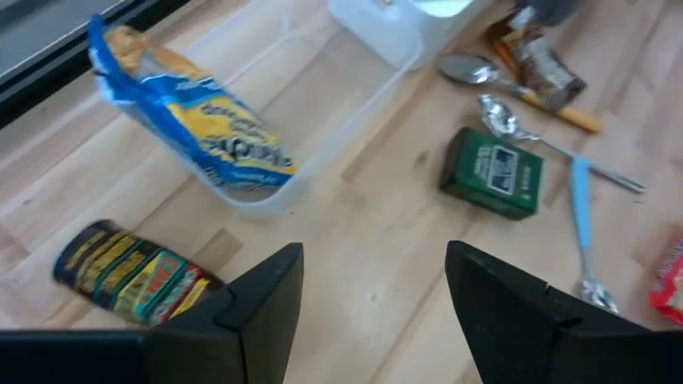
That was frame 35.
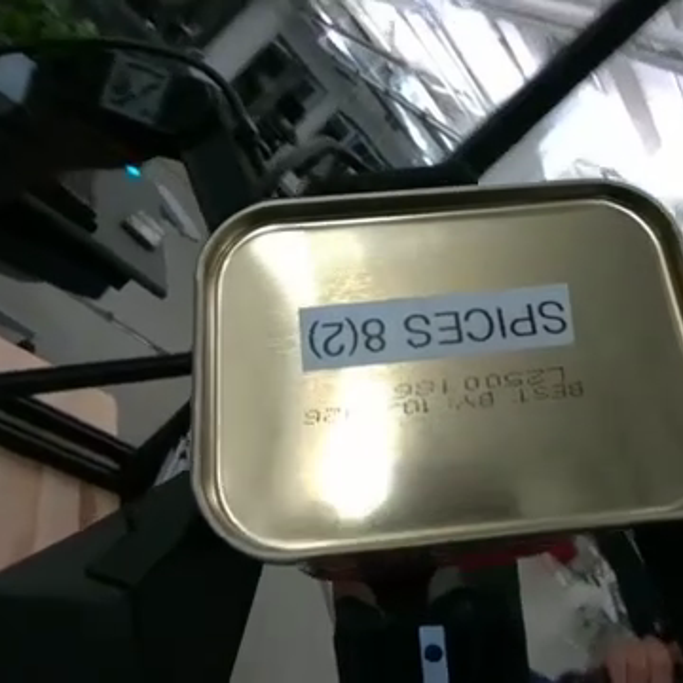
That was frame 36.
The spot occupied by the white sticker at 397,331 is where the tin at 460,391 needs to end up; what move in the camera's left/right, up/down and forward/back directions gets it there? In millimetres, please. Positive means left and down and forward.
(7, -7, 3)
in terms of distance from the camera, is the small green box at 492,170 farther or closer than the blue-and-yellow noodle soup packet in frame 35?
farther
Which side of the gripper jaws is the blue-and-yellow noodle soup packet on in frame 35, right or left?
left
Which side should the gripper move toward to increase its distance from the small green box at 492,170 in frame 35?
left
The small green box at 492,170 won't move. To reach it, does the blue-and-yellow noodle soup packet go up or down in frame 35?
down
